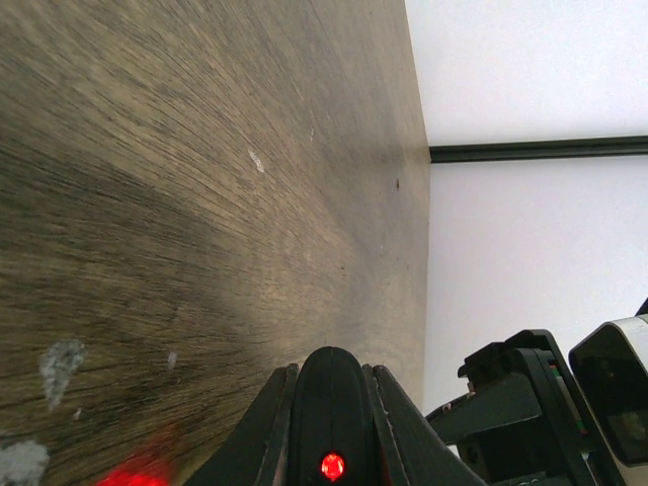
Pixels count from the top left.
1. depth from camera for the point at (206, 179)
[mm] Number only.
91
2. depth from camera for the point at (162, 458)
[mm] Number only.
78
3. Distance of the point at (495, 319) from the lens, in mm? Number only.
765
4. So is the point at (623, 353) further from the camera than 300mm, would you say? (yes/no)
no
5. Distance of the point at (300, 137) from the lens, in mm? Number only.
146
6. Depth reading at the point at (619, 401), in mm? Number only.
136
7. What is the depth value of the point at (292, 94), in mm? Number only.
138
